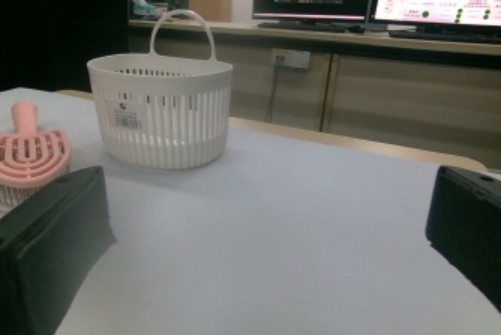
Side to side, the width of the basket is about 5.6 inches.
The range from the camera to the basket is 12.3 inches.
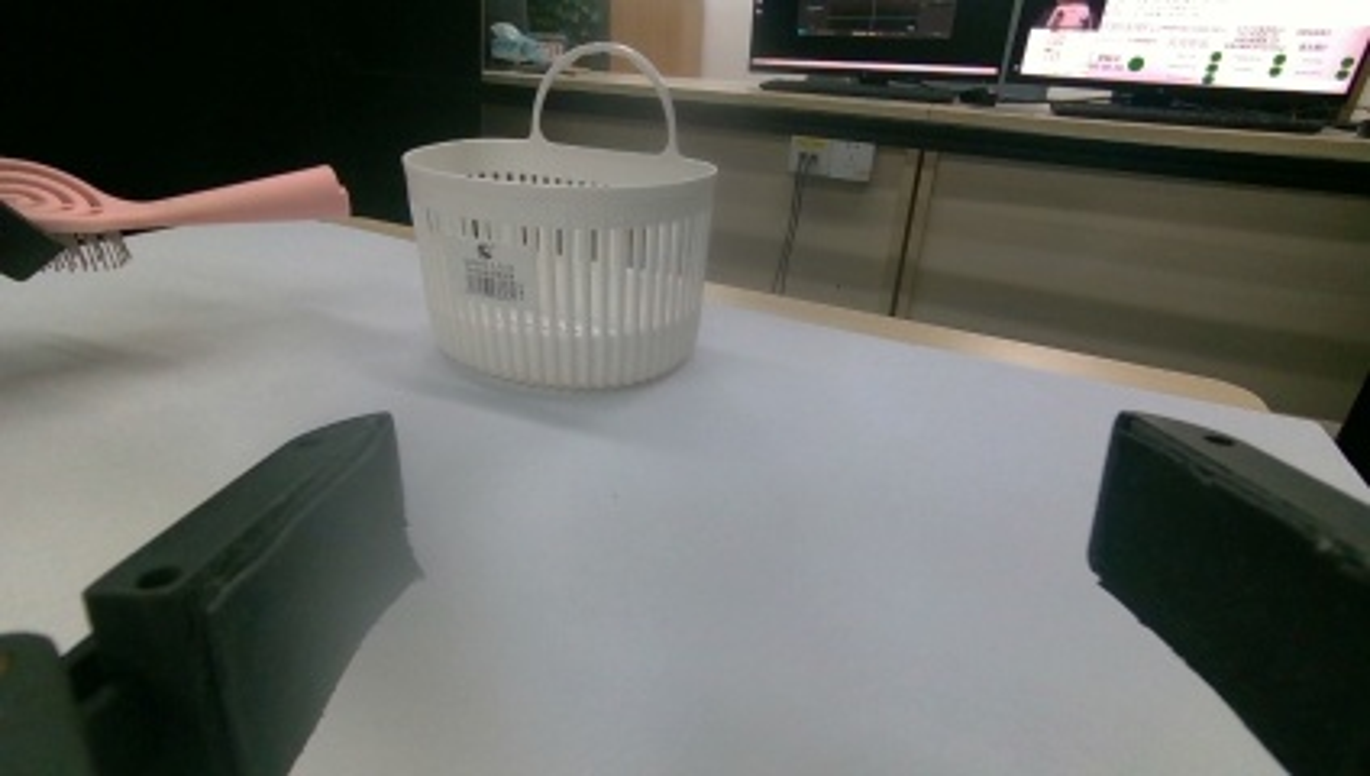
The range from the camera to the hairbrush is 13.6 inches.
